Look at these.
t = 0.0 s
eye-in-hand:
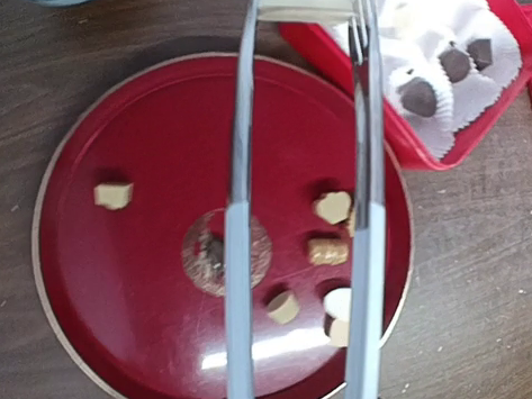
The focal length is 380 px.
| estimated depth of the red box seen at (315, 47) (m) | 0.27 |
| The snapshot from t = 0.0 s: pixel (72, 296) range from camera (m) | 0.28 |
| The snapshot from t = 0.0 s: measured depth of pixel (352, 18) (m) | 0.09 |
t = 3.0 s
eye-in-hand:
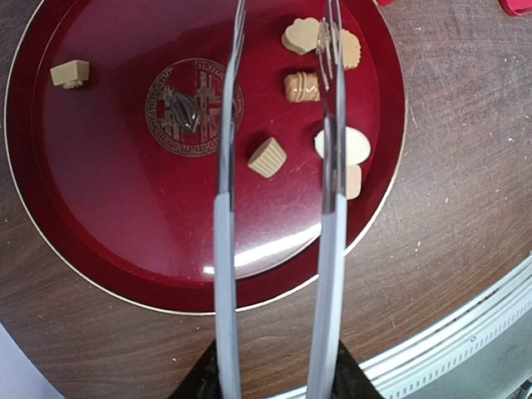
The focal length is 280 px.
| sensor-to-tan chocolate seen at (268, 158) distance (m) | 0.18 |
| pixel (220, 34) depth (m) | 0.17 |
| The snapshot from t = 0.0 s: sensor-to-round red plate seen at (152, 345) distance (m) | 0.29 |
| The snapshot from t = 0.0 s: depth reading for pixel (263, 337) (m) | 0.31 |
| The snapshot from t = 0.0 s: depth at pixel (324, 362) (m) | 0.31 |
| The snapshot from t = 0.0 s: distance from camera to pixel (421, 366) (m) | 0.34 |
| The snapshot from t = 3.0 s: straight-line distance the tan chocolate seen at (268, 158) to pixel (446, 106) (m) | 0.17 |
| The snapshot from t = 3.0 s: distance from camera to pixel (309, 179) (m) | 0.21 |
